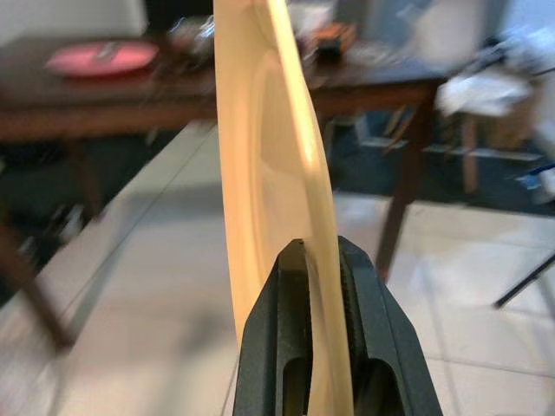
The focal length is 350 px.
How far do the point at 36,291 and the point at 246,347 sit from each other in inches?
36.29

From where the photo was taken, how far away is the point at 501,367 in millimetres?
913

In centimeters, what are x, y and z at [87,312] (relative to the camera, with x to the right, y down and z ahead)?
(-54.5, 30.6, 98.6)

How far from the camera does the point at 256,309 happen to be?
0.252 ft

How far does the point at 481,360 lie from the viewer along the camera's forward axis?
3.039ft

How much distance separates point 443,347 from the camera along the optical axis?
3.125ft

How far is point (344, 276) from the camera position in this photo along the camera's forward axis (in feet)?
0.261

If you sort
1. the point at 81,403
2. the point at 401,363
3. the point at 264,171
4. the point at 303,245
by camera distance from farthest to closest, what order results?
1. the point at 81,403
2. the point at 264,171
3. the point at 303,245
4. the point at 401,363

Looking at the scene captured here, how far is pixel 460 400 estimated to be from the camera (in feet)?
2.754

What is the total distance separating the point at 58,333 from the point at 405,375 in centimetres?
102.7

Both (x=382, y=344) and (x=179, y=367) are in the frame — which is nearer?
(x=382, y=344)

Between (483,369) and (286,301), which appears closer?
(286,301)

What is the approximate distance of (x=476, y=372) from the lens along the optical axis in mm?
901

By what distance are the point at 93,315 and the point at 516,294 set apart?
1.203 meters

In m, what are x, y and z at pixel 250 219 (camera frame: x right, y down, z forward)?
(-0.016, 0.008, 0.189)

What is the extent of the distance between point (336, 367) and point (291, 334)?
0.012 m

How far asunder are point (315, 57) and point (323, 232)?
2.740 feet

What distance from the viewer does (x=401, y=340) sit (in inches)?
2.69

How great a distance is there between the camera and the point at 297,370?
6.6 centimetres

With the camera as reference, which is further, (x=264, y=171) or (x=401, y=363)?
(x=264, y=171)

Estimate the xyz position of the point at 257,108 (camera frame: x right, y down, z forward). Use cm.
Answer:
(-1.0, -4.3, 15.9)

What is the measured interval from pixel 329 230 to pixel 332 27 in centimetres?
90.3

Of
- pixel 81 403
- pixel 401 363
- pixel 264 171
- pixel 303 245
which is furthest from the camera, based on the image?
pixel 81 403
